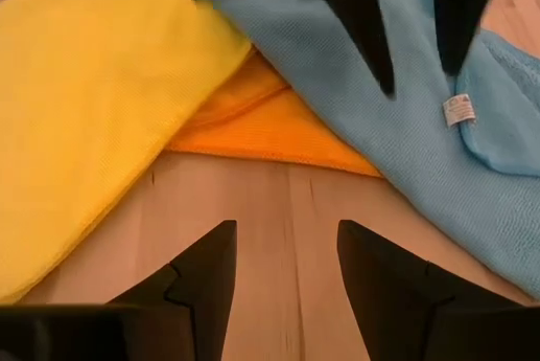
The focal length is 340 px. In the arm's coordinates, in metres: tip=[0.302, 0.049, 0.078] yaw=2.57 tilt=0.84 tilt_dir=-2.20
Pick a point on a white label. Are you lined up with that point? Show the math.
White label: at (459, 109)
Spot straight below the gripper: (273, 284)
Error right in the picture: about 0.131 m
Error up in the picture: about 0.116 m
Picture right, in the arm's axes = (cos(yaw), sin(yaw)) = (cos(2.57), sin(2.57)) = (-0.841, 0.541)
Picture up, in the arm's axes = (-sin(yaw), cos(yaw)) = (-0.541, -0.841)
Move = error right * picture right + error up * picture up = 0.131 * (-0.841, 0.541) + 0.116 * (-0.541, -0.841) = (-0.173, -0.027) m
New position = tip + move = (0.302, 0.049) + (-0.173, -0.027) = (0.129, 0.022) m
Length of the move = sqrt((-0.173)^2 + (-0.027)^2) = 0.175 m
Lined up (within 0.02 m)? 0.175 >= 0.02, so no
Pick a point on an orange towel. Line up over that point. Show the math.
Orange towel: at (274, 126)
Spot straight below the gripper: (273, 284)
Error right in the picture: about 0.002 m
Error up in the picture: about 0.102 m
Picture right, in the arm's axes = (cos(yaw), sin(yaw)) = (cos(2.57), sin(2.57)) = (-0.841, 0.541)
Picture up, in the arm's axes = (-sin(yaw), cos(yaw)) = (-0.541, -0.841)
Move = error right * picture right + error up * picture up = 0.002 * (-0.841, 0.541) + 0.102 * (-0.541, -0.841) = (-0.057, -0.085) m
New position = tip + move = (0.302, 0.049) + (-0.057, -0.085) = (0.245, -0.036) m
Length of the move = sqrt((-0.057)^2 + (-0.085)^2) = 0.102 m
Lined up before moving (within 0.02 m)? 0.102 >= 0.02, so no
